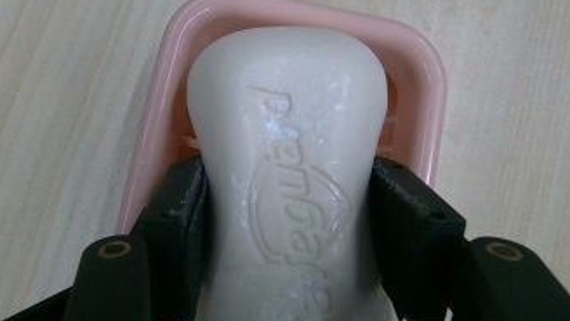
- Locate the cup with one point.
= Not found
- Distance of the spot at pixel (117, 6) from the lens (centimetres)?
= 13.7
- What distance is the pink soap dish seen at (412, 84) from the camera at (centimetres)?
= 11.5
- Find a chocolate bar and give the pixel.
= Chocolate bar not found
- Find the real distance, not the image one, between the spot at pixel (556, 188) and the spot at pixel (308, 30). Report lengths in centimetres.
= 12.3
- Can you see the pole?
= No
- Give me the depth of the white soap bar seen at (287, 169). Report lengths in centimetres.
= 7.3
